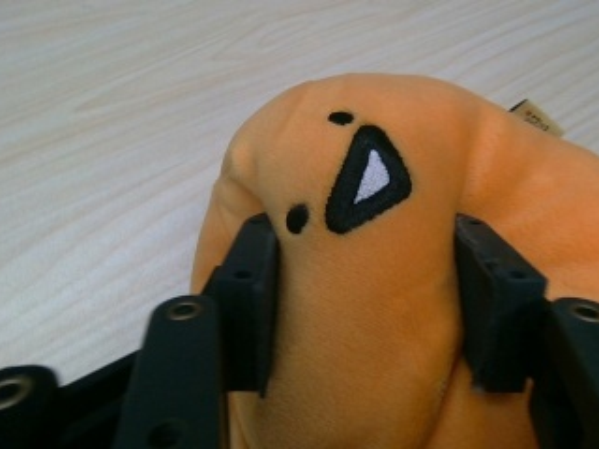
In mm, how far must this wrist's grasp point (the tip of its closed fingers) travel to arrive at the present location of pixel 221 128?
118

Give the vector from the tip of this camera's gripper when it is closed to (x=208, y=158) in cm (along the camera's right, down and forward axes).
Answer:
(-6.0, -3.9, 8.1)

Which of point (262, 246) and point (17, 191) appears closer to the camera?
point (262, 246)

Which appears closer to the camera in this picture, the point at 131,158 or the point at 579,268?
the point at 579,268

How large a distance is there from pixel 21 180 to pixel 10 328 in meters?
0.067

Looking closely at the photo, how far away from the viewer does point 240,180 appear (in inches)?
4.36

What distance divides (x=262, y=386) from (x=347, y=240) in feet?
0.109

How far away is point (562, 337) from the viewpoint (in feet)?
0.199

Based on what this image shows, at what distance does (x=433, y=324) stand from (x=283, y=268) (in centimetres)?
3.4

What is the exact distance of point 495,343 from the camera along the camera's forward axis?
0.073m

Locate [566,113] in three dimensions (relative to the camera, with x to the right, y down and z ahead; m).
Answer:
(0.141, -0.059, 0.204)

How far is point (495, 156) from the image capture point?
0.348 ft

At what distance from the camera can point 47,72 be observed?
0.218 m

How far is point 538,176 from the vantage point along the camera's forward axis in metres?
0.106

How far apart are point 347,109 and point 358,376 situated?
0.060m

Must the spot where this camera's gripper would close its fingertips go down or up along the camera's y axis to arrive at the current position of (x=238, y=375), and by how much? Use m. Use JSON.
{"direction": "down", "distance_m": 0.020}

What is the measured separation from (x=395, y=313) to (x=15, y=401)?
0.063 metres

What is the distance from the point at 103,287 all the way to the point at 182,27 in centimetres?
15.2

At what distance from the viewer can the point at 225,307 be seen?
7.3 centimetres

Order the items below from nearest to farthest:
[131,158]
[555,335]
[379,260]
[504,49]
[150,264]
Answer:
[555,335], [379,260], [150,264], [131,158], [504,49]

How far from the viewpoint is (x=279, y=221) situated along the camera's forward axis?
0.299 feet

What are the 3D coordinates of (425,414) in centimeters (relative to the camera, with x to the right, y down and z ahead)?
(2.6, 3.8, 8.0)

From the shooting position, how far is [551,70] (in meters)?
0.218

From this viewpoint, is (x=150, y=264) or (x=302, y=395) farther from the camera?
(x=150, y=264)

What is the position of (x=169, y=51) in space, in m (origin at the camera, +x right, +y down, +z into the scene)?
(-0.070, -0.094, 0.224)

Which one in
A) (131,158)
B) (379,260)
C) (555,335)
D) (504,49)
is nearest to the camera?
(555,335)

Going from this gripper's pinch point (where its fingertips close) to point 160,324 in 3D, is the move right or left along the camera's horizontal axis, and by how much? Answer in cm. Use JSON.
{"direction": "left", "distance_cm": 3.9}
